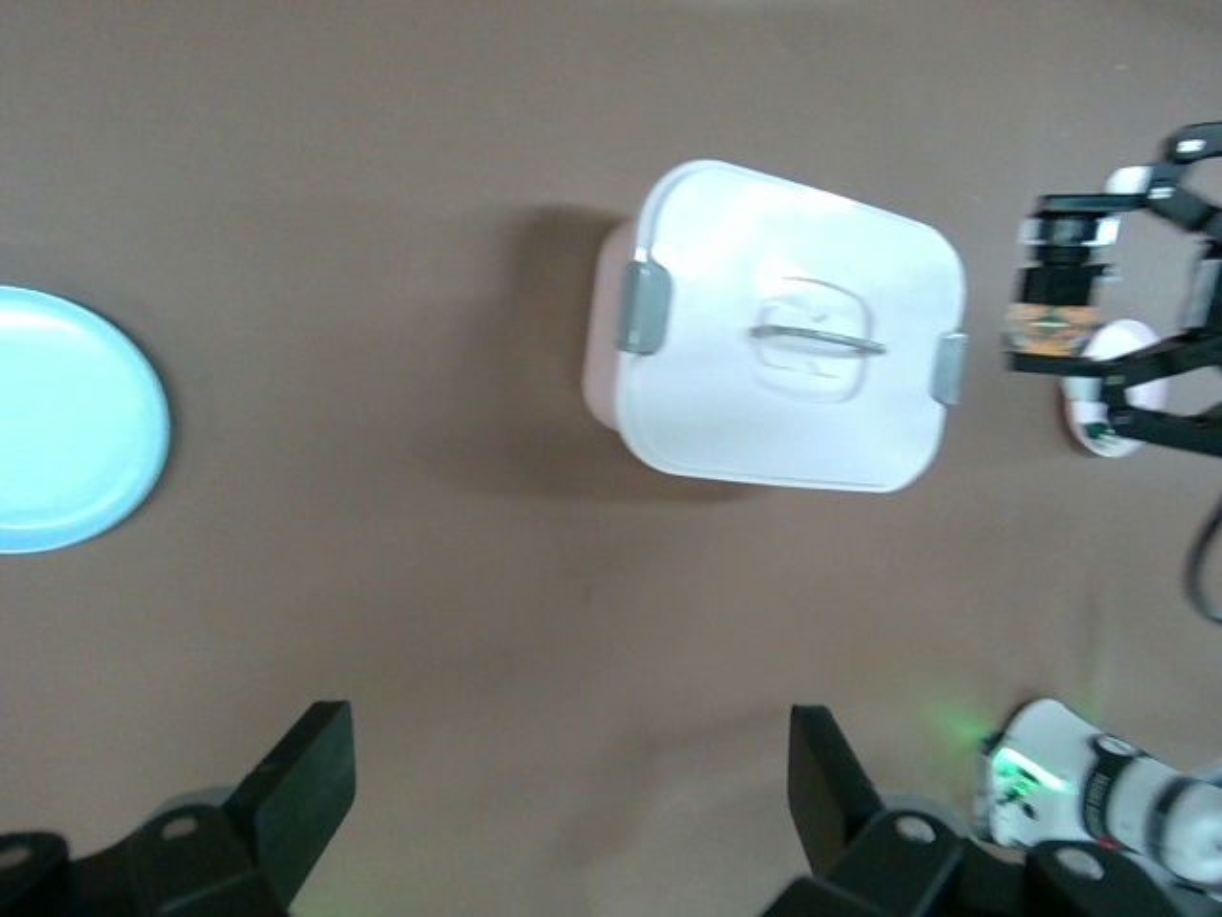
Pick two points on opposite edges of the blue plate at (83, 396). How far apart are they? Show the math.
True size: about 16.5 cm
Opposite edges: (84, 310), (84, 539)
Size in pixels = 539 - 310 = 229 px
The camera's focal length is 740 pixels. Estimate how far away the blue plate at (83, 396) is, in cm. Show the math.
Depth = focal length * true size / size in pixels = 740 * 16.5 / 229 = 53.3 cm
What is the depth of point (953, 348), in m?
0.67
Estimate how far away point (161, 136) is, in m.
0.53
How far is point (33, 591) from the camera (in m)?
0.54
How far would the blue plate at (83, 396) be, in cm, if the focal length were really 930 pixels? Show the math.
Depth = focal length * true size / size in pixels = 930 * 16.5 / 229 = 67.0 cm
